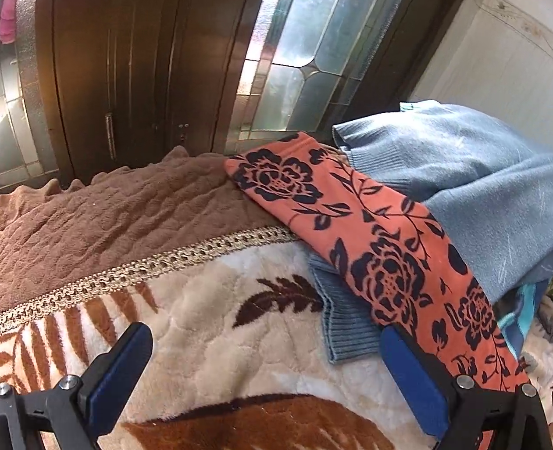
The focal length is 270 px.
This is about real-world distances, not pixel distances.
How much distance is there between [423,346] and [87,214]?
0.270 meters

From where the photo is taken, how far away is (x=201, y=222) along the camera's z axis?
0.191 meters

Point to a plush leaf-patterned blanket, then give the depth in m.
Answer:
(222,384), 0.125 m

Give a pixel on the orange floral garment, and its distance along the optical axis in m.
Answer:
[388, 261], 0.167 m

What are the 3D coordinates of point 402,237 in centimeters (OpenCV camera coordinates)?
(10.6, 0.9, 20.8)

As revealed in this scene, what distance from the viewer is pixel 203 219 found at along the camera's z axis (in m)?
0.193

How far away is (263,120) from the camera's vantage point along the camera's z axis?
66.6 cm

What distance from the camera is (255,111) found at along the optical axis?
0.632 meters

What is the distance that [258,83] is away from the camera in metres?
0.567

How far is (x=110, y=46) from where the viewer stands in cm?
32.8

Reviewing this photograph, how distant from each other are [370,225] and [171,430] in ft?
0.619

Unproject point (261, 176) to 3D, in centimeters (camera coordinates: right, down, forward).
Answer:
(-1.2, -4.1, 22.6)

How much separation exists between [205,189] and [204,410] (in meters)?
0.163

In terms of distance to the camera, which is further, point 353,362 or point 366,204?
point 366,204

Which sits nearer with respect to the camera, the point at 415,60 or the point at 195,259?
the point at 195,259

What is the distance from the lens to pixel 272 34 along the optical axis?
1.554ft

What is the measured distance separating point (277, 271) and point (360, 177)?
141 millimetres

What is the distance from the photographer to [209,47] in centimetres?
42.9

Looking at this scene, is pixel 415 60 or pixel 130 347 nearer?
pixel 130 347

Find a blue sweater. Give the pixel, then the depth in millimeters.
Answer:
(485, 191), 227 millimeters
